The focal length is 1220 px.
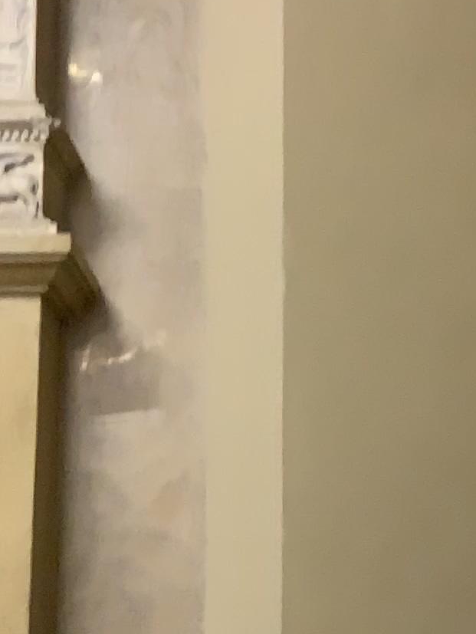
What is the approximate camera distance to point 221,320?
9.83 feet

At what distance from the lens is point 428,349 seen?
2.67 metres

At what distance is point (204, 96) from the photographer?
3.23m

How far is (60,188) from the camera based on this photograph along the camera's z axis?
3225 mm

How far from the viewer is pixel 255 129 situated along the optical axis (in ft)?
10.0

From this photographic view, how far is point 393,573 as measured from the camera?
254 centimetres

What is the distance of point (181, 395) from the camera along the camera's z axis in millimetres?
3042

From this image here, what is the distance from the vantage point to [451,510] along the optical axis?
101 inches
